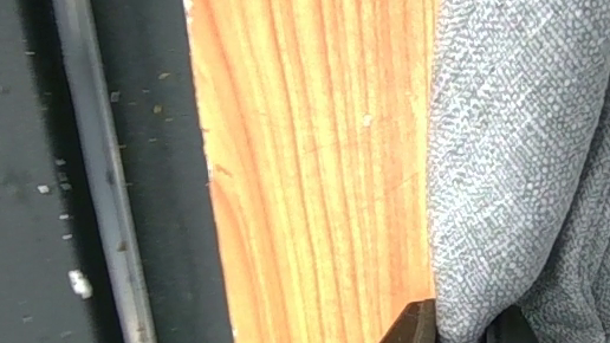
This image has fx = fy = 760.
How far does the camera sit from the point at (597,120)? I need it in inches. 4.7
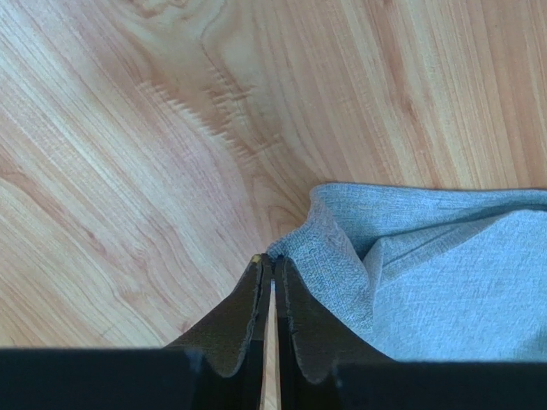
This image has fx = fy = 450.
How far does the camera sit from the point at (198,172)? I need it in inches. 8.3
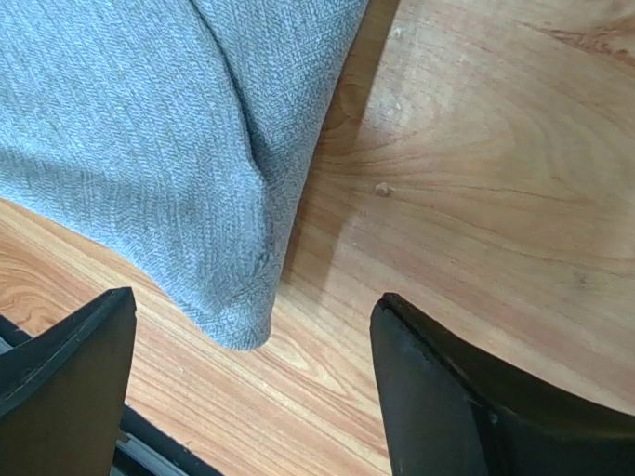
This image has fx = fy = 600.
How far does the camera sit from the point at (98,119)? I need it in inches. 8.3
